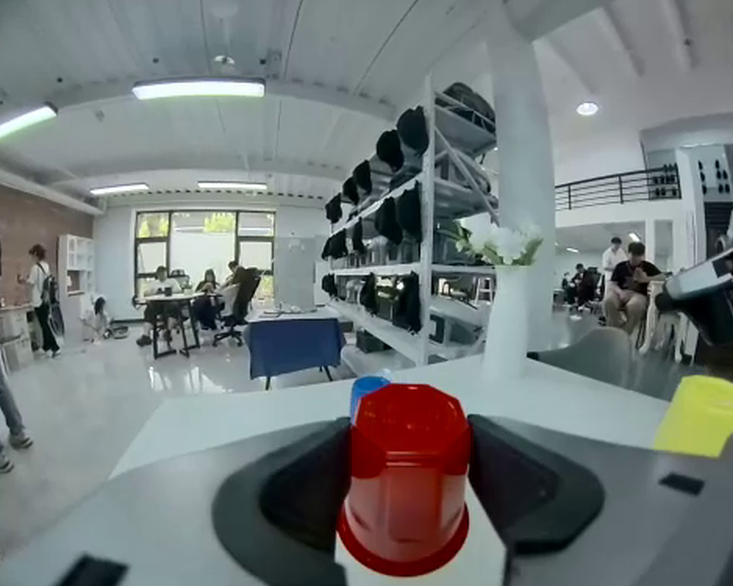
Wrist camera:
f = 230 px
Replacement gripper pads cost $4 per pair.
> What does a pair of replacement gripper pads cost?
$4
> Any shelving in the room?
Yes, a tall white rack
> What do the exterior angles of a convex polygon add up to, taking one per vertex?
They always add up to 360 degrees.
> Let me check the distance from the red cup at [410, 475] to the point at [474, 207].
about 156 cm
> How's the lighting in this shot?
The room is brightly lit by ceiling lights and daylight from the window.
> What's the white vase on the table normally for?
Holding flowers
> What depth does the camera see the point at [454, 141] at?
about 130 cm
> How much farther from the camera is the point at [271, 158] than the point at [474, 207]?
about 229 cm
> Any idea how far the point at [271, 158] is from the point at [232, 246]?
about 202 cm
